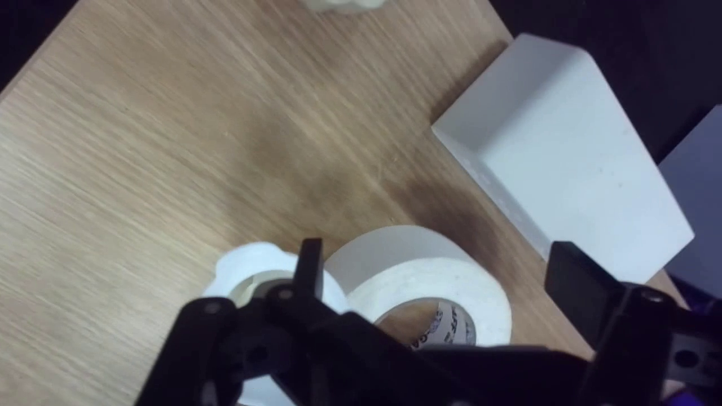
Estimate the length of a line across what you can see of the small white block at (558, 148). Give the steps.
True size ≈ 17.4 cm
Edges: (488, 67), (662, 267)
Apparent size = √((662 - 488)² + (267 - 67)²) = 265 px
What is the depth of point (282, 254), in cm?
20.1
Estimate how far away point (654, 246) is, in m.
0.264
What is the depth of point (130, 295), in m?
0.249
